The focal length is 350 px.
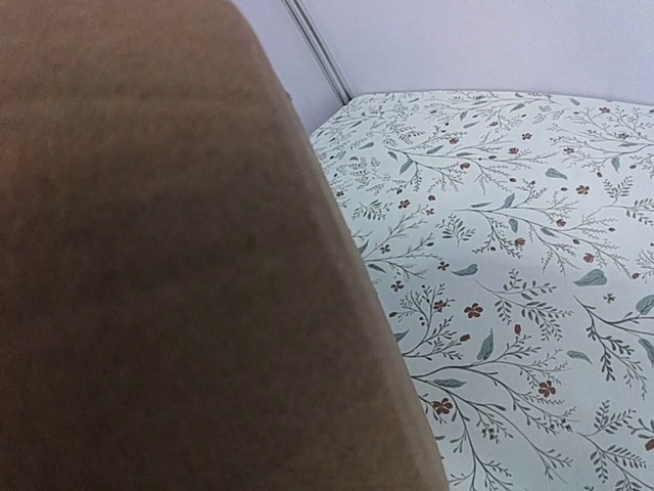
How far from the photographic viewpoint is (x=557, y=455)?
7.24 inches

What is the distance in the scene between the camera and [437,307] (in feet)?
1.083

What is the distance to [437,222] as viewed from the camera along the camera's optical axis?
0.410 m

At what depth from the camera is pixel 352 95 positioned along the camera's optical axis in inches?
34.24

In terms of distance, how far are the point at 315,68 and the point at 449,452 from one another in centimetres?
85.8

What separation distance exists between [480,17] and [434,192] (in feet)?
1.103

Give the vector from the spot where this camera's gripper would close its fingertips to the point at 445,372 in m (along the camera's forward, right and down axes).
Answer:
(0.187, 0.101, 0.061)

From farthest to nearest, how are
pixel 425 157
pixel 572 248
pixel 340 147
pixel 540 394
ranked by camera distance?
pixel 340 147 > pixel 425 157 > pixel 572 248 > pixel 540 394

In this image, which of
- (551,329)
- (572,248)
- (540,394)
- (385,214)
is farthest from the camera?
(385,214)

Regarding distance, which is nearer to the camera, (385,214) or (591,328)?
(591,328)

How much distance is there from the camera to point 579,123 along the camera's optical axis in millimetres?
394

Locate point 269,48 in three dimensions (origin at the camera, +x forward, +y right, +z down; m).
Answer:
(0.726, -0.139, -0.457)

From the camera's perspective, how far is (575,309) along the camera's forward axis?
0.251 m

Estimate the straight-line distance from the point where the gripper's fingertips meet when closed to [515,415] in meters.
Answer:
0.211

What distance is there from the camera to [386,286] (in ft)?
1.254

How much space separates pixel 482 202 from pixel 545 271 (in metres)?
0.130

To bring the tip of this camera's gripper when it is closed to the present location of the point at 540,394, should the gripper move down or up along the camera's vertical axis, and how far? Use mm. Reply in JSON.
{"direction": "down", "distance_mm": 67}

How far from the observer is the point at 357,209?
1.659ft

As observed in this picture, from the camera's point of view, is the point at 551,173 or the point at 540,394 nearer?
the point at 540,394

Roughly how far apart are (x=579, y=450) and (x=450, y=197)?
0.327m

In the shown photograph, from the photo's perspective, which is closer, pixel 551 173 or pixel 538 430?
pixel 538 430

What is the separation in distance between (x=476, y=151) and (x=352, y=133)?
301mm

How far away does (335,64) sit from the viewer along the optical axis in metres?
0.812

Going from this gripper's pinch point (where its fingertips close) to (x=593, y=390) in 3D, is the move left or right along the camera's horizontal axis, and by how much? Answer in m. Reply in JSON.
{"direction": "right", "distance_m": 0.205}

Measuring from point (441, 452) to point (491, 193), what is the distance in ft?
0.990

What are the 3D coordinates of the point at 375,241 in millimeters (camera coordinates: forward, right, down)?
(440, 60, -2)

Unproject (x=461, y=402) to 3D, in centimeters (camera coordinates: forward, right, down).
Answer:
(25.5, 11.0, 13.2)
